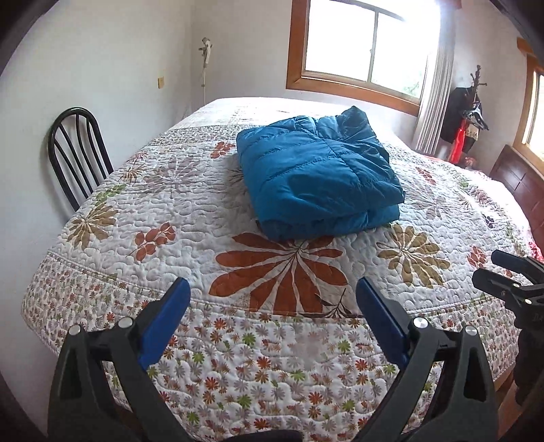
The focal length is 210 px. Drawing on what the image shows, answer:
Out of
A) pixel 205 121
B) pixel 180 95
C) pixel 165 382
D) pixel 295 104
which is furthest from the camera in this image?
pixel 180 95

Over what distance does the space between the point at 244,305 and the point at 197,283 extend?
0.214 ft

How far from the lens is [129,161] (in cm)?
49.4

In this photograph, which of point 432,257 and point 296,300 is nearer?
point 296,300

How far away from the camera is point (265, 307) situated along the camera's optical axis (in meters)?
0.220

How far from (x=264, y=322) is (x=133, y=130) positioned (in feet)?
4.801

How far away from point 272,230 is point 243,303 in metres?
0.101

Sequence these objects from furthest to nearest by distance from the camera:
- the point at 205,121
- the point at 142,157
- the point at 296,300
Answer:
1. the point at 205,121
2. the point at 142,157
3. the point at 296,300

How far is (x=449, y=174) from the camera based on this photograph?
599 millimetres

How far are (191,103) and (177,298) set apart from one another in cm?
218.5

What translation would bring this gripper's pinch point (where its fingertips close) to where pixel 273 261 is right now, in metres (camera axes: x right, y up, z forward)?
(0.001, -0.014, 0.137)

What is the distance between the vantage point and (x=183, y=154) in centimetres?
50.5

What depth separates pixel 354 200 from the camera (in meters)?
0.250

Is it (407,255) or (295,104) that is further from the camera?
(295,104)

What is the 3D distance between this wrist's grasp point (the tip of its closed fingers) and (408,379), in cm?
10.0

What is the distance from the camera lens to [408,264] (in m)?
0.264

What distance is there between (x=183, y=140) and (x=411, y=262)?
2.223ft

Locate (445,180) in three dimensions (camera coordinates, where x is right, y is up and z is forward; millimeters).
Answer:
(562, 142, 499)

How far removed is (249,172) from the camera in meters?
0.305

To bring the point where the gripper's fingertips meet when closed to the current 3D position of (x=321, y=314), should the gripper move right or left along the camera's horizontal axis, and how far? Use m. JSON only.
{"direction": "right", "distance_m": 0.054}

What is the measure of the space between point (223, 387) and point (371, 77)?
8.044 ft

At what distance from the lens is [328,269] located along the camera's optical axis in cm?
26.0

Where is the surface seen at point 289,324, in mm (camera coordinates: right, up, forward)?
(17, -108, 206)

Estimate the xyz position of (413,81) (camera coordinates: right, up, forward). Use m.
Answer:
(1.556, 1.579, 1.502)

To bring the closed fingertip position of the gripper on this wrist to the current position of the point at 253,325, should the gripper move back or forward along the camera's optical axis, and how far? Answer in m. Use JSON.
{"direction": "forward", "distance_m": 0.073}

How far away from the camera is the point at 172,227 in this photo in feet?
1.009

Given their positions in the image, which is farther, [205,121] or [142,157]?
[205,121]
